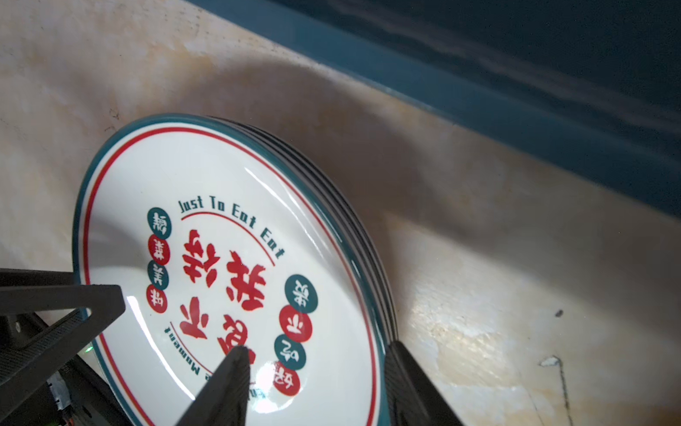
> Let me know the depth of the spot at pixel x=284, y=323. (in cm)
14.8 cm
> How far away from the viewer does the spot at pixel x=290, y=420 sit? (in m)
0.162 m
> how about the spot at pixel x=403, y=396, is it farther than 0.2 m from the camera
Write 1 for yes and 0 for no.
0
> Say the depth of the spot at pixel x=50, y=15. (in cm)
19.4 cm
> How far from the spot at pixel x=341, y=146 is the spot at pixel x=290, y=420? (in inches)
5.5 in
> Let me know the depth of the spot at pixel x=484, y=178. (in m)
0.126 m
